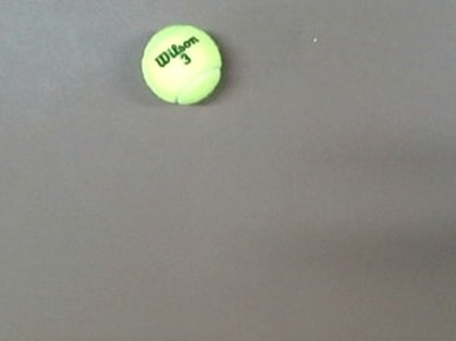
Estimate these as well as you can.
How wide is the tennis ball at pixel column 180, row 65 from the gripper's point of view in cm?

6.5 cm

I'd like the distance from the camera to the tennis ball at pixel column 180, row 65. Answer in cm.

55.6 cm

